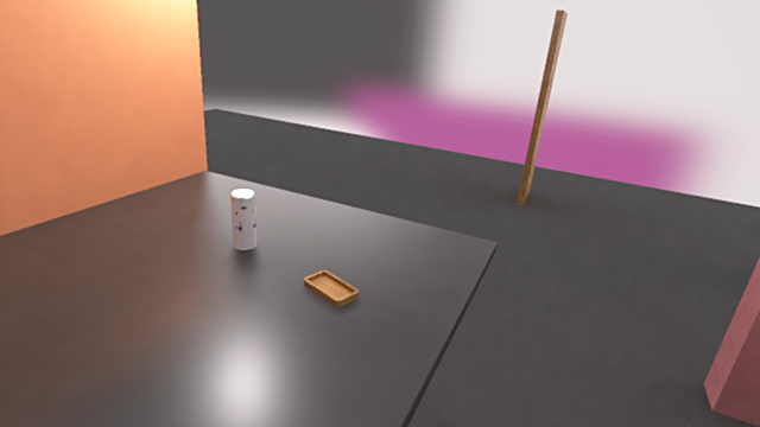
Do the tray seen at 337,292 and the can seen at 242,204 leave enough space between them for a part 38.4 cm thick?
No.

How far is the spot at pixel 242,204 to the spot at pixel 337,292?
29.3 cm.

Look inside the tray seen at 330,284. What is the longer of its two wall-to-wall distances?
9.9 cm.

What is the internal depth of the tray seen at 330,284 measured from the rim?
1.1 cm.

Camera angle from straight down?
68 deg.

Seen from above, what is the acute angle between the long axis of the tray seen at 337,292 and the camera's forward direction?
48 deg.

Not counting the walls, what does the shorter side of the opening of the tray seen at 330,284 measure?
4.9 cm.

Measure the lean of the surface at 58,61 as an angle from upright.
0 deg.

